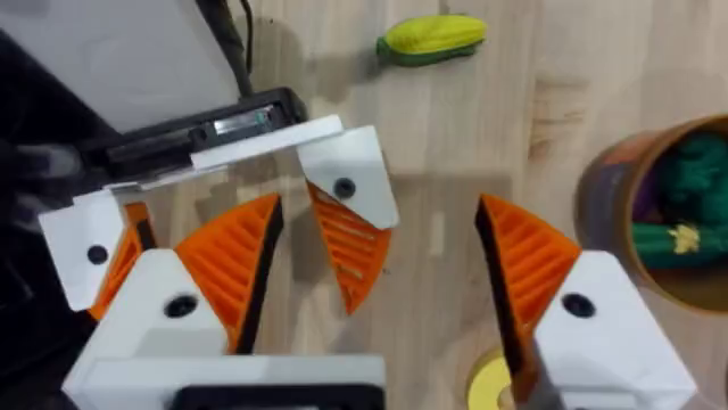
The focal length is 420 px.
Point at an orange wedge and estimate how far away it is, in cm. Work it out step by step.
Pixel: (346, 256)
Edges: (327, 249), (386, 229)
Apparent span = sqrt((386 - 327)^2 + (249 - 229)^2) = 62 px
Physical span ≈ 3.4 cm
Distance from the camera = focal length * physical span / apparent span = 420 * 3.4 / 62 = 23.0 cm
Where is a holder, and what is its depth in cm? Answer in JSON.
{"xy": [612, 205], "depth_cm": 30.0}
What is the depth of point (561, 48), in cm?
36.9
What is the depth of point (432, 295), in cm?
38.8
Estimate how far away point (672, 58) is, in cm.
36.6
